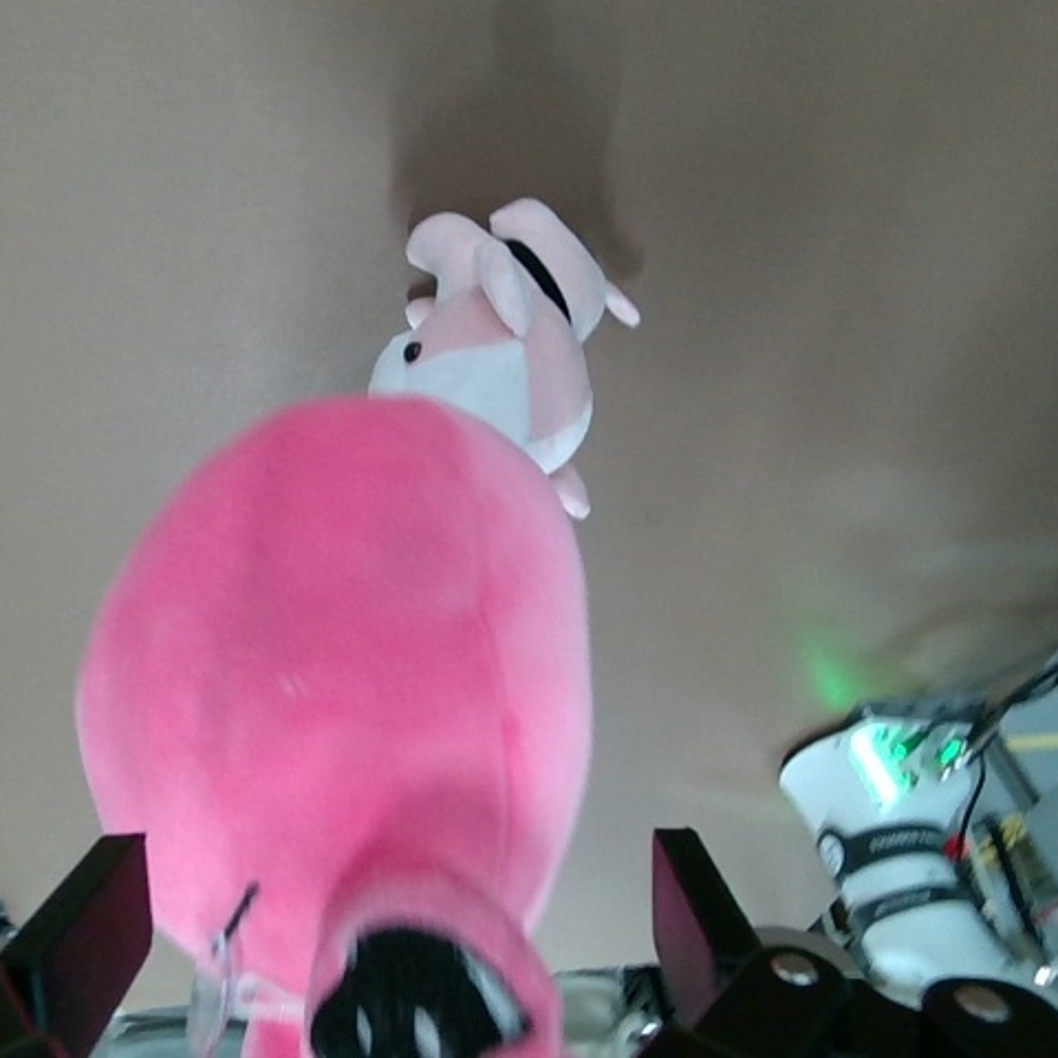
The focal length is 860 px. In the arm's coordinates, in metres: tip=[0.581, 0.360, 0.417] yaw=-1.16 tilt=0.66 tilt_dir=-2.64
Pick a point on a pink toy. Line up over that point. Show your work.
Pink toy: pixel (336, 673)
Spot straight below the gripper: (400, 842)
Offset right in the image ≈ -0.012 m
Offset up in the image ≈ 0.005 m
Image right, in the arm's axes = (cos(yaw), sin(yaw)) = (cos(-1.16), sin(-1.16)) = (0.399, -0.917)
Image up, in the arm's axes = (-sin(yaw), cos(yaw)) = (0.917, 0.399)
Move = offset right × image right + offset up × image up = -0.012 × (0.399, -0.917) + 0.005 × (0.917, 0.399) = (0.000, 0.013) m
New position = tip + move = (0.581, 0.360) + (0.000, 0.013) = (0.581, 0.373) m
Distance to move = √(0.000² + 0.013²) = 0.013 m
Lined up to begin with (within 0.02 m)? 0.013 < 0.02, so yes
